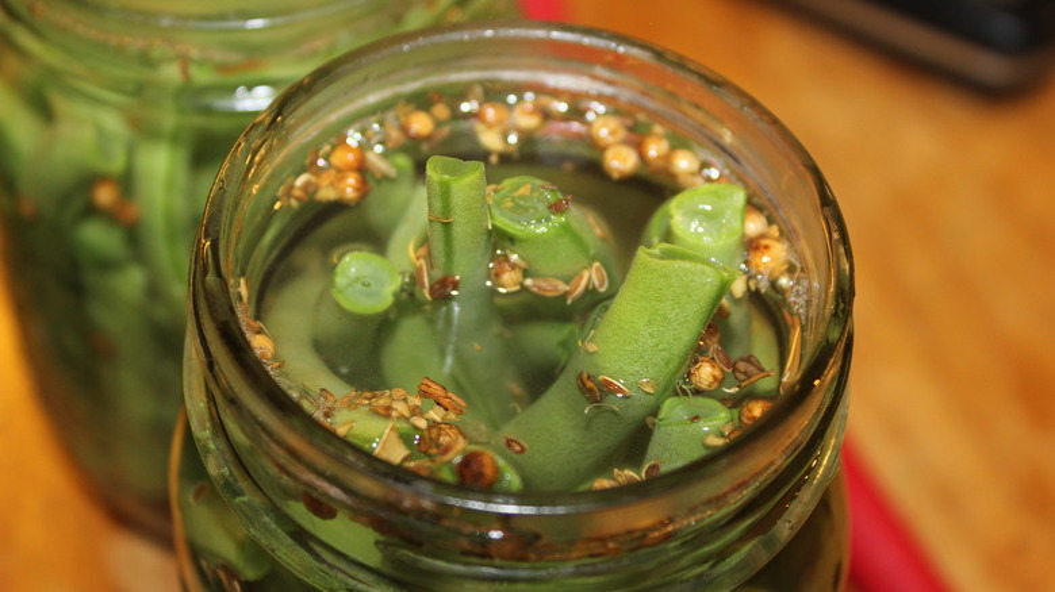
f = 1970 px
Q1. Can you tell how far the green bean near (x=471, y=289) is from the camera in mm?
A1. about 253 mm

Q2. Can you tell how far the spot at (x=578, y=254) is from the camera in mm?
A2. about 255 mm

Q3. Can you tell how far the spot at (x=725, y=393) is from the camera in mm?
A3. about 241 mm

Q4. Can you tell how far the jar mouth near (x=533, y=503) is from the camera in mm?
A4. about 210 mm

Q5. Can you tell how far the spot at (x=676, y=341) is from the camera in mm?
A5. about 233 mm

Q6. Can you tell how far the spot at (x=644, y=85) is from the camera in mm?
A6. about 272 mm

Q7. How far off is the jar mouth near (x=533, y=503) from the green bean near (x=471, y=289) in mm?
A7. about 49 mm

